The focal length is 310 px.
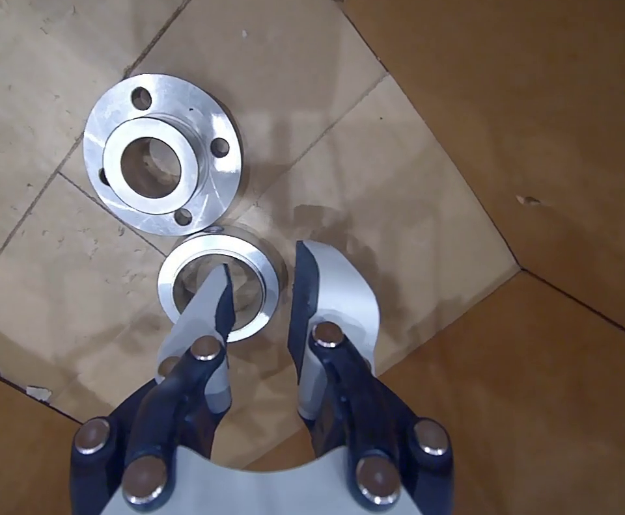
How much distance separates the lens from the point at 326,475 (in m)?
0.063

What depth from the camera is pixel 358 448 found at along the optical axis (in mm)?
66

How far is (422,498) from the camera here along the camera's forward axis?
0.066 meters

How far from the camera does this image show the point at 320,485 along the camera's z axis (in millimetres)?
62
